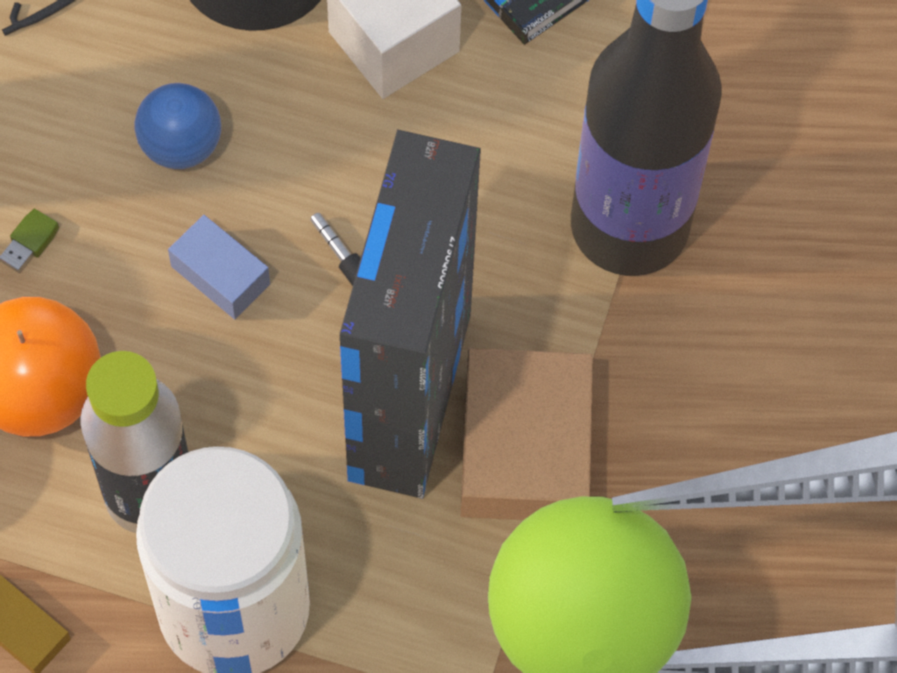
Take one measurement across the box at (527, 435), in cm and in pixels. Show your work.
Real span ≈ 5.9 cm
Opposite edges: (465, 432), (590, 438)
Span in the image = √((590 - 465)² + (438 - 432)²) = 125 px
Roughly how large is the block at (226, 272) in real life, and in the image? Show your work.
Real span ≈ 4.7 cm
Opposite edges: (182, 235), (256, 297)
Span in the image = √((256 - 182)² + (297 - 235)²) = 97 px
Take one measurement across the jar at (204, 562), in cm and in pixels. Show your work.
Real span ≈ 6.8 cm
Opposite edges: (143, 569), (303, 552)
Span in the image = √((303 - 143)² + (569 - 552)²) = 161 px
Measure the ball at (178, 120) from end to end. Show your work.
Real span ≈ 4.2 cm
Opposite edges: (178, 83), (178, 168)
Span in the image = 168 - 83 = 85 px
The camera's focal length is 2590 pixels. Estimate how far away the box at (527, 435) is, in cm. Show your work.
Depth = focal length × real span / span in the image = 2590 × 5.9 / 125 = 122.2 cm
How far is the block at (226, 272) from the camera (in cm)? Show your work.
Depth = focal length × real span / span in the image = 2590 × 4.7 / 97 = 125.5 cm
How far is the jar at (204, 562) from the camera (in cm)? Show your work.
Depth = focal length × real span / span in the image = 2590 × 6.8 / 161 = 109.4 cm
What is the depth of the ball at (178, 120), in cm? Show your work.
Depth = focal length × real span / span in the image = 2590 × 4.2 / 85 = 128.0 cm
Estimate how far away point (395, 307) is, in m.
1.08
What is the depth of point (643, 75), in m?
1.13
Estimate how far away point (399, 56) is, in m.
1.29
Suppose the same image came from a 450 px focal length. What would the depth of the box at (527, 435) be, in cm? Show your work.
Depth = focal length × real span / span in the image = 450 × 5.9 / 125 = 21.2 cm
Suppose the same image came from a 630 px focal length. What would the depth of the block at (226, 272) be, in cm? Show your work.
Depth = focal length × real span / span in the image = 630 × 4.7 / 97 = 30.5 cm
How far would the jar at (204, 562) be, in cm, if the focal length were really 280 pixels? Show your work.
Depth = focal length × real span / span in the image = 280 × 6.8 / 161 = 11.8 cm
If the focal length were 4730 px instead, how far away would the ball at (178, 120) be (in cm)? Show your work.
Depth = focal length × real span / span in the image = 4730 × 4.2 / 85 = 233.7 cm
